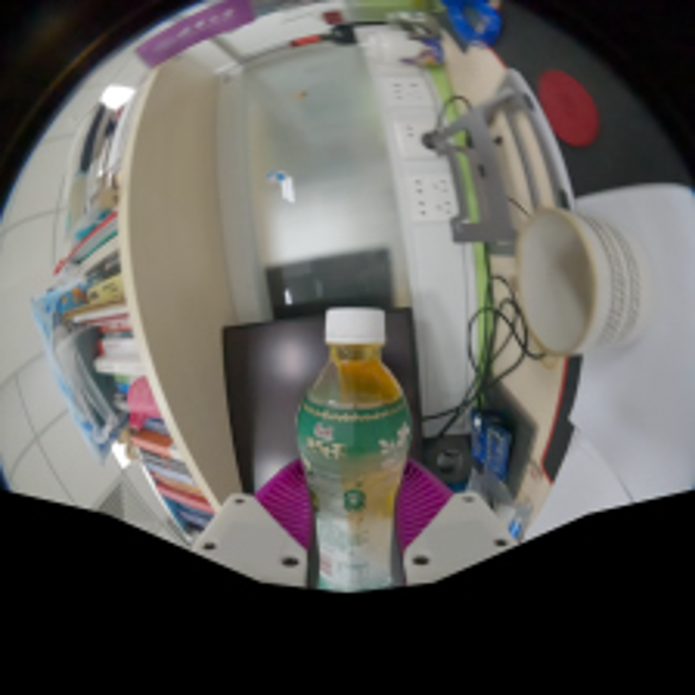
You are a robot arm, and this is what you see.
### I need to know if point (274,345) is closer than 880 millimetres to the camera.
Yes.

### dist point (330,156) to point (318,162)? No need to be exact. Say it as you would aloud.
Twenty-five millimetres.

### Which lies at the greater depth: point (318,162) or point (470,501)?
Point (318,162).

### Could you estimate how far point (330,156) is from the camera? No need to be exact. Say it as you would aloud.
Three hundred ninety millimetres.

